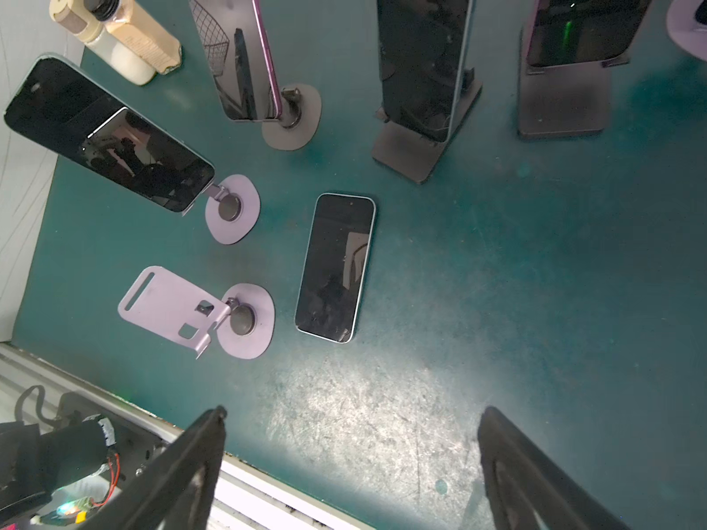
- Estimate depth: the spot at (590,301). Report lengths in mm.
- 252 mm or so.
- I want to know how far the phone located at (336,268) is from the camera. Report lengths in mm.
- 322 mm, roughly.
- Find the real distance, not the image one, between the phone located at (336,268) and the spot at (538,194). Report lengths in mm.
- Looks like 203 mm.
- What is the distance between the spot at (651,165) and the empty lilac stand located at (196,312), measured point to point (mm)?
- It's about 423 mm.
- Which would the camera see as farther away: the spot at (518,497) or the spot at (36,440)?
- Farther: the spot at (36,440)
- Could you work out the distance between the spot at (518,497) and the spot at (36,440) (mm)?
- Somewhere around 473 mm.
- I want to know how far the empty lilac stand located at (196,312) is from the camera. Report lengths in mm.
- About 294 mm.
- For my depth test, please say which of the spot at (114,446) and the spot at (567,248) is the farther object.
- The spot at (114,446), I'd say.
